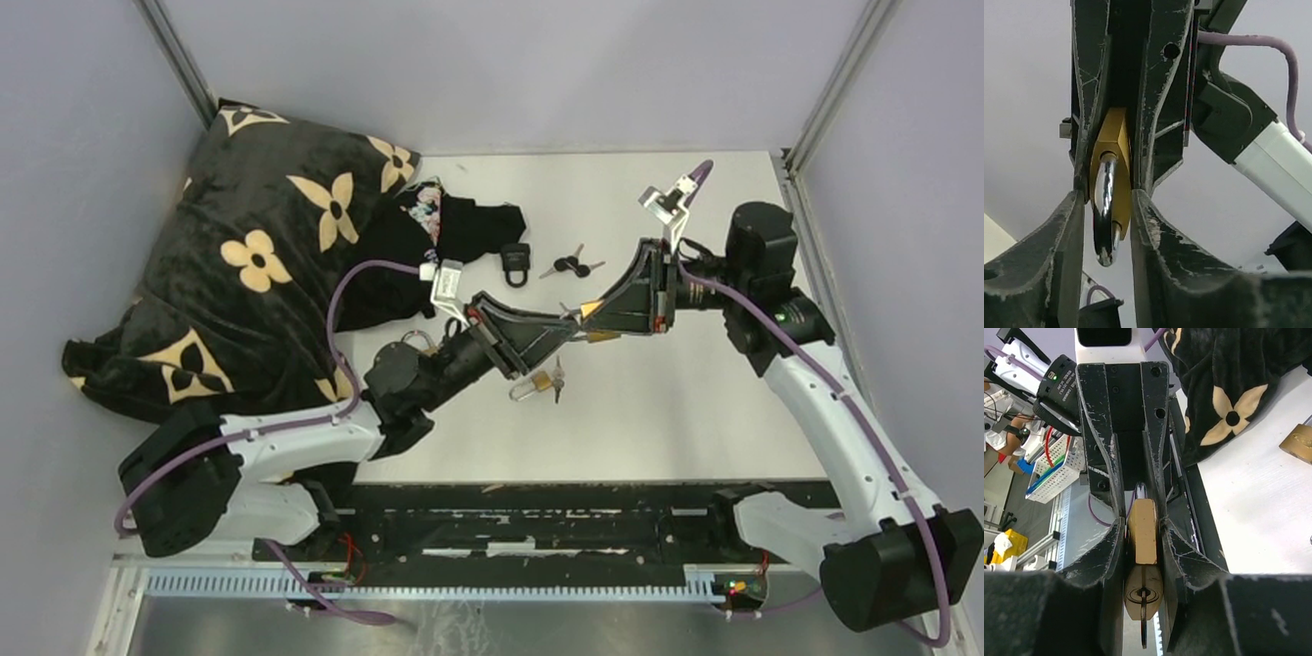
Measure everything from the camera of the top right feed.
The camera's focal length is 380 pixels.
additional distance the point at (1112, 25) beyond the shackle near (1104, 208) ... 6 cm.
straight-line distance the shackle near (1104, 208) to the point at (1112, 25) ... 11 cm.
the point at (1011, 119) z-depth ... 68 cm.
camera range to the point at (1180, 26) ... 19 cm.
larger camera distance the point at (1274, 141) or the point at (1158, 195) ... The point at (1158, 195).
foreground pick, the point at (1229, 51) vs the point at (1247, 171) ... The point at (1247, 171).
